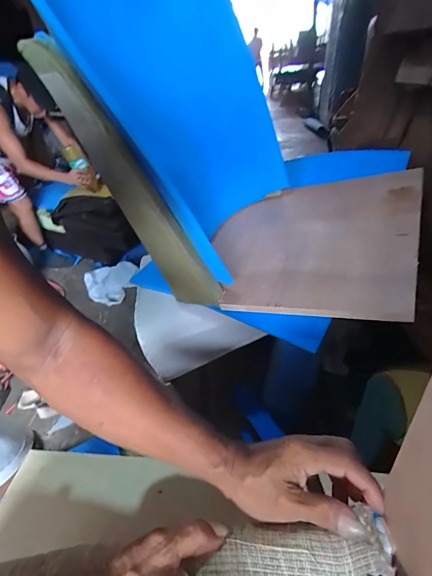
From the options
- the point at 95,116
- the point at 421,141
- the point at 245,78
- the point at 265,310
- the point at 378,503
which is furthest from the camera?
the point at 421,141

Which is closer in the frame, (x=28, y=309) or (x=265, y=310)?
(x=28, y=309)

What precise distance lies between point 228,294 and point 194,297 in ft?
0.262

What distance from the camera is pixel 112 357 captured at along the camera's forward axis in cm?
32.3

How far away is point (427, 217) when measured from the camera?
32.15 inches

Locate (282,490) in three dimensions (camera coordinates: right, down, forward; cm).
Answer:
(5.9, 17.9, 27.8)

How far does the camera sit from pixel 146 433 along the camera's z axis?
315 millimetres

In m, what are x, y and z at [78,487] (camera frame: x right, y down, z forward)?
(-0.227, 0.330, 0.512)

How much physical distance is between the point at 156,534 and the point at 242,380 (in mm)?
800

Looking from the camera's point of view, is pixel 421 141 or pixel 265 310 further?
pixel 421 141

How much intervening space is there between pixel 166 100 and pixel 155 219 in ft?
2.061

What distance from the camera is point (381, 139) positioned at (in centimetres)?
112.8

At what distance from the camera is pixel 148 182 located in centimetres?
57.7

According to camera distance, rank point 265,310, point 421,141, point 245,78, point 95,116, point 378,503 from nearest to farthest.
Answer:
point 378,503 < point 95,116 < point 265,310 < point 245,78 < point 421,141

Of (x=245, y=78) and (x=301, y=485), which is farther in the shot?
(x=245, y=78)

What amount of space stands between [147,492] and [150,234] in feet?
1.531

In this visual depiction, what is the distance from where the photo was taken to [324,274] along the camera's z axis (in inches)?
24.68

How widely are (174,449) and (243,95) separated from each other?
864 millimetres

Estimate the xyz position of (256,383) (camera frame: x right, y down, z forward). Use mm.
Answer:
(130, 311, 1029)

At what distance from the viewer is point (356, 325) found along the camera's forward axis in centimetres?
81.8

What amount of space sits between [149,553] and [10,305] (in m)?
0.235

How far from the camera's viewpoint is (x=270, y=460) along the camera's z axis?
0.971 ft

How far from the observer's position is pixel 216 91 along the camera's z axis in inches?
35.09
